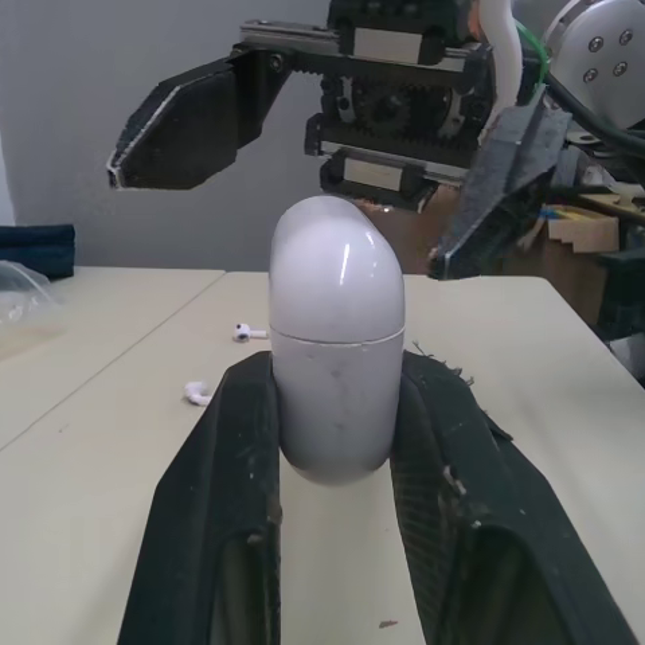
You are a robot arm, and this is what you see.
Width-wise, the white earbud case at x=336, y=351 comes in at 2 cm.
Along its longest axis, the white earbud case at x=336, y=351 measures 5 cm.
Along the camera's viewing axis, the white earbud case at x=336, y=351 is 7 cm out.
